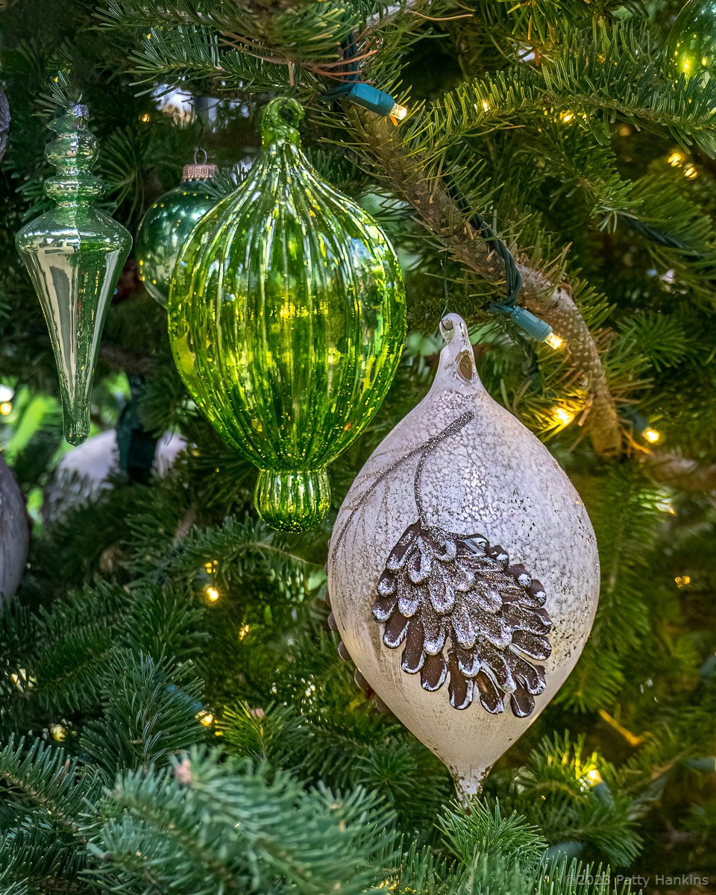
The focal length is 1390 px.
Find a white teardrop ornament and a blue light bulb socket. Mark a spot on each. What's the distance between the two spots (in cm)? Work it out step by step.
White teardrop ornament: at (464, 572), depth ≈ 58.5 cm
Blue light bulb socket: at (525, 321), depth ≈ 64.3 cm
Offset across the image ≈ 11.6 cm
Depth offset = 64.3 − 58.5 = 5.8 cm
Total distance = √(offset across the image² + depth offset²) = √(11.6² + 5.8²) = 13.0 cm
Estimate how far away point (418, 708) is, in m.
0.61
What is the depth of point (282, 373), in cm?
55.0
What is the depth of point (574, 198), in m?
0.80
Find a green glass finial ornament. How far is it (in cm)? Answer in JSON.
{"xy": [286, 321], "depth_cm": 54.5}
